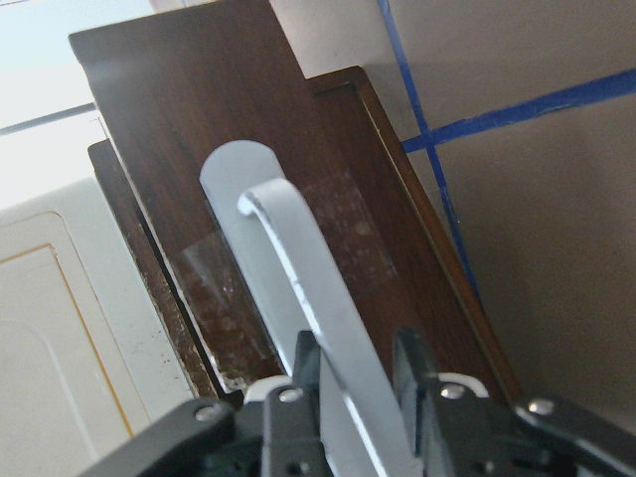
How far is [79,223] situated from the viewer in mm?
282

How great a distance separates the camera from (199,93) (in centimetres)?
16.8

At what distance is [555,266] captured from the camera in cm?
26.9

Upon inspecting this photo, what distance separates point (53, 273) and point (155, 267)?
58mm

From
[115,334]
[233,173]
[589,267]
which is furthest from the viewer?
[115,334]

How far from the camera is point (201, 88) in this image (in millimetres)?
168

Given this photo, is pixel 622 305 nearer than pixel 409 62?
Yes

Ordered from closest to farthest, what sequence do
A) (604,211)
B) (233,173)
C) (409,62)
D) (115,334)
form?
(233,173) → (604,211) → (115,334) → (409,62)

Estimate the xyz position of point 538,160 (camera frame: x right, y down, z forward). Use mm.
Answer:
(113, -41, 248)

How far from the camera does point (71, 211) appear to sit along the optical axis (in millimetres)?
283

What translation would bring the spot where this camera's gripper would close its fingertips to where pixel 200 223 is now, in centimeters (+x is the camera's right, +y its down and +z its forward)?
(-5.5, -4.3, 0.3)

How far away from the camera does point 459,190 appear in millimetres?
314

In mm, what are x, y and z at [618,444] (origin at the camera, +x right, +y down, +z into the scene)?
(56, 40, 89)

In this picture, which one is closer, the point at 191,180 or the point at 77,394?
the point at 191,180

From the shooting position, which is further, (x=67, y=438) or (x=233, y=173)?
(x=67, y=438)

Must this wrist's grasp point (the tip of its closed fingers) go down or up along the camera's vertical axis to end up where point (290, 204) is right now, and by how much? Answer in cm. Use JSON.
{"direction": "up", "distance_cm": 4.8}

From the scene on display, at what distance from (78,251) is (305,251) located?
20.6cm

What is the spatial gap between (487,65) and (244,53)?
0.140 meters

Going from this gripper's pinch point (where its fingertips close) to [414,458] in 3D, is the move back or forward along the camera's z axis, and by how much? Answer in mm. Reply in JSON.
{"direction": "back", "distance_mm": 19}

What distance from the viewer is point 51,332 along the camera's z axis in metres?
0.267

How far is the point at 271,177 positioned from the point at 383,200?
0.188 metres

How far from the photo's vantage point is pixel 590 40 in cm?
19.8

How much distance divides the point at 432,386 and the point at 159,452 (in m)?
0.064

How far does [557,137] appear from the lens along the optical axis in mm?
232

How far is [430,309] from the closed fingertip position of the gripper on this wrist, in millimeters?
182

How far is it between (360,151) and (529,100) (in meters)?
0.130

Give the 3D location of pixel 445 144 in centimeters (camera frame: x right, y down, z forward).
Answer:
(7.9, -6.1, 30.7)
